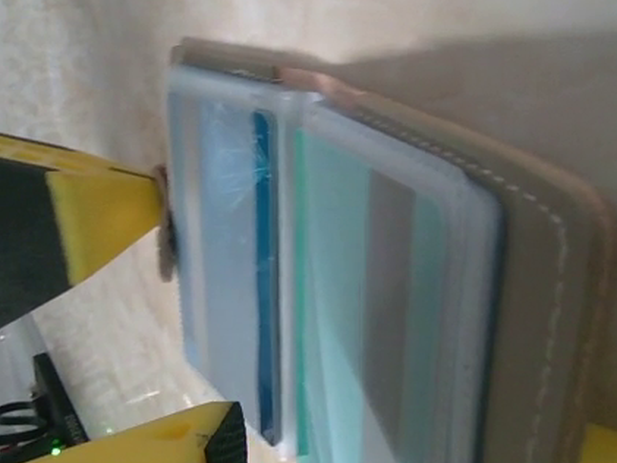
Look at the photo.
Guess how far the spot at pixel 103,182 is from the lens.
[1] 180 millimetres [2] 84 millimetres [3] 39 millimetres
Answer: [1]
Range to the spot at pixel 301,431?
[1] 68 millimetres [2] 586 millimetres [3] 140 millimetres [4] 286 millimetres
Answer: [3]
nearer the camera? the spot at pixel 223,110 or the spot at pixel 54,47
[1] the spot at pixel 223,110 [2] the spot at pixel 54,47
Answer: [1]
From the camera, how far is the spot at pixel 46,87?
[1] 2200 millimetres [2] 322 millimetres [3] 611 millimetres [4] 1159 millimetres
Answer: [2]
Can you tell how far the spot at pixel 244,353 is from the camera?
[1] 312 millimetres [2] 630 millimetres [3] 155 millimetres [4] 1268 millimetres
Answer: [3]
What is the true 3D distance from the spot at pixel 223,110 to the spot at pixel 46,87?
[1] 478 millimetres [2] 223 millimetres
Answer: [2]
